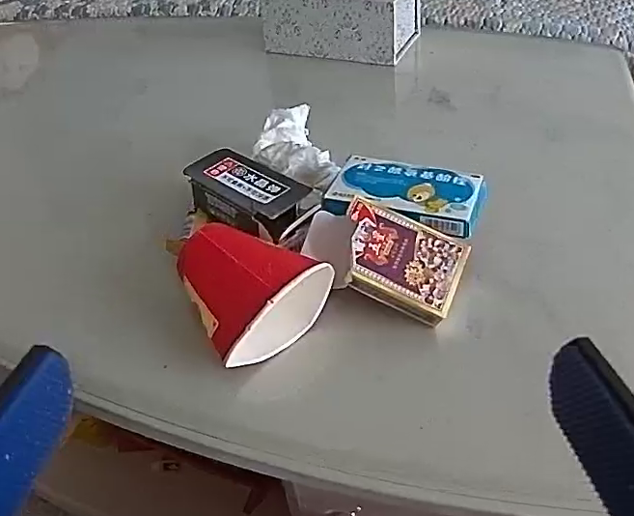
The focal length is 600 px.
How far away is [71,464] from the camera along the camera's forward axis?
70.7cm

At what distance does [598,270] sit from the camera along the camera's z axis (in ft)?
1.327

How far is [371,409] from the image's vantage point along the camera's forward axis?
340 millimetres

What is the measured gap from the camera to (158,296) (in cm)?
42.3

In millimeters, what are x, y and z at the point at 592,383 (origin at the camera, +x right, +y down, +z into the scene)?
(50, 24, 98)

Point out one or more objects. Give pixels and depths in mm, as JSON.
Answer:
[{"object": "tissue box", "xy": [341, 18], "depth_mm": 683}, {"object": "tipped red paper cup", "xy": [251, 289], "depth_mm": 355}, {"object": "blue medicine box", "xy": [406, 187], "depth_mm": 425}, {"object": "black box", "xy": [239, 187], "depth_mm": 433}, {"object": "small patterned carton", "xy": [411, 265], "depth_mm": 379}]

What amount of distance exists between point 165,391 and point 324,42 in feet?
1.670

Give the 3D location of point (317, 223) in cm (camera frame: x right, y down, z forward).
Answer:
(0.0, -2.5, 42.9)

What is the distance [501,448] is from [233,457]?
0.152m

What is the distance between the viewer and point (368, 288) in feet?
1.234

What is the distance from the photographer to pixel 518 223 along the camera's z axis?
0.453 metres

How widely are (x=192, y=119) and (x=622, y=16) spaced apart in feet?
2.813

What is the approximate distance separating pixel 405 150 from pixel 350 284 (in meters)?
0.211

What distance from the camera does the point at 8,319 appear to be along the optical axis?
409 mm

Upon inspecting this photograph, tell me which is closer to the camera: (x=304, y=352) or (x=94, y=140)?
(x=304, y=352)

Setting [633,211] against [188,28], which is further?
[188,28]

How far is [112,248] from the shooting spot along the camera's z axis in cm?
46.6

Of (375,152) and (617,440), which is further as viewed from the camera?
(375,152)
